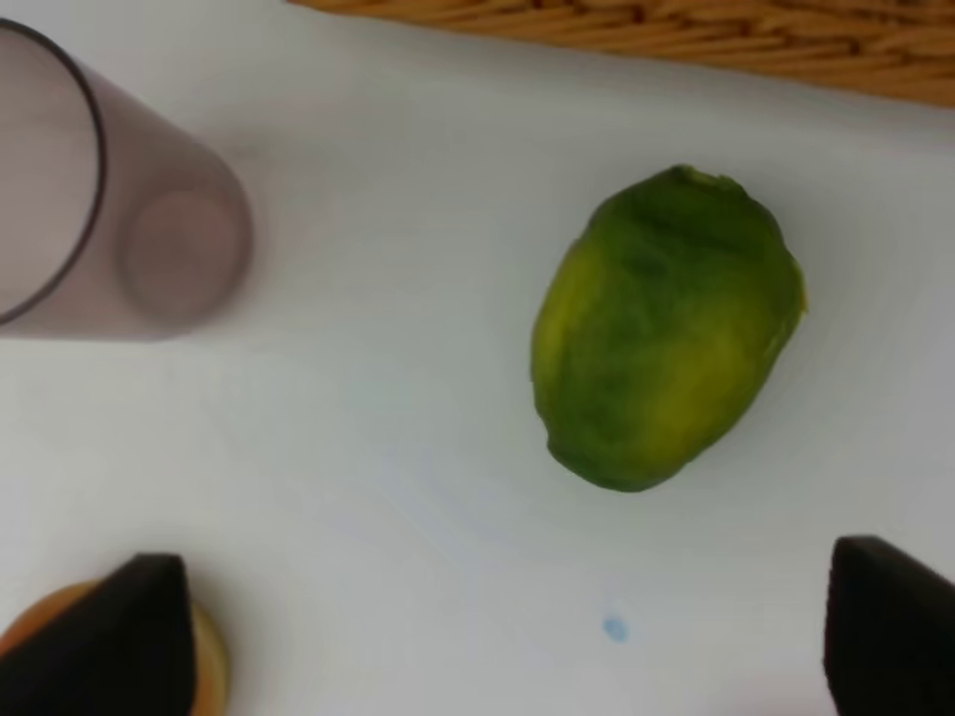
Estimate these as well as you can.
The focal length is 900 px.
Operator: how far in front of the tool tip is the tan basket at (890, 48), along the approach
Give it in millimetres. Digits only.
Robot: 135
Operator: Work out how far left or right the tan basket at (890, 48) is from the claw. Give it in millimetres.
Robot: right 97
